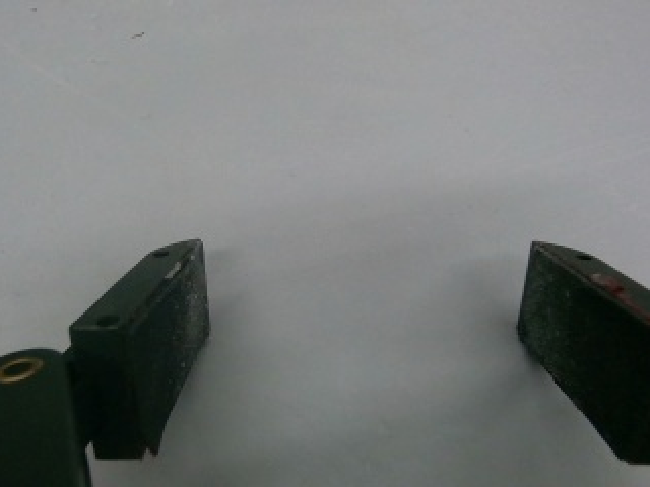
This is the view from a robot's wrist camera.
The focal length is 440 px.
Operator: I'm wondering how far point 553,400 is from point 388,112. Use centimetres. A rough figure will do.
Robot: About 10 cm apart.
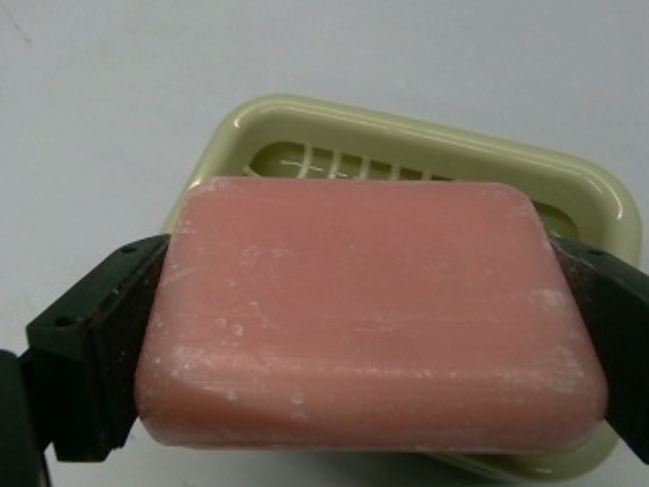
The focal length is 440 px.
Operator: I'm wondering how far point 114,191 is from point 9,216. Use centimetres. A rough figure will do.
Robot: About 4 cm apart.
